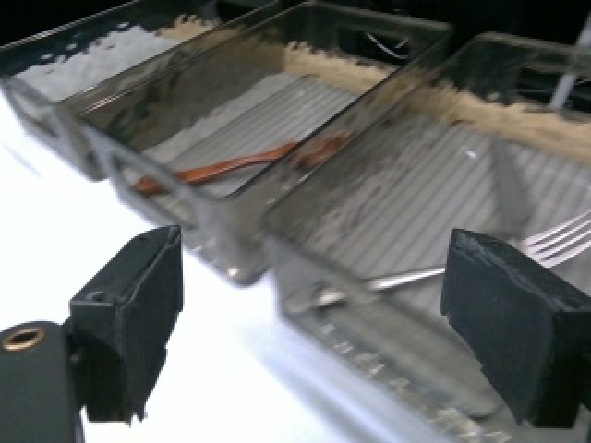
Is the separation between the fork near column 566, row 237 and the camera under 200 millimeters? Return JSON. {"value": false}
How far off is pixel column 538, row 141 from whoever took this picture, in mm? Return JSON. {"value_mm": 327}
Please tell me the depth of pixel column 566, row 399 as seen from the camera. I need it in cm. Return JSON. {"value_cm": 7.1}
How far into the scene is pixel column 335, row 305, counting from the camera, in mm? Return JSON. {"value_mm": 180}
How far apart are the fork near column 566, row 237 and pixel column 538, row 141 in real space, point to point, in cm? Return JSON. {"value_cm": 9.9}
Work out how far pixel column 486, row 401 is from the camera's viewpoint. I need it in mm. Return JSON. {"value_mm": 150}
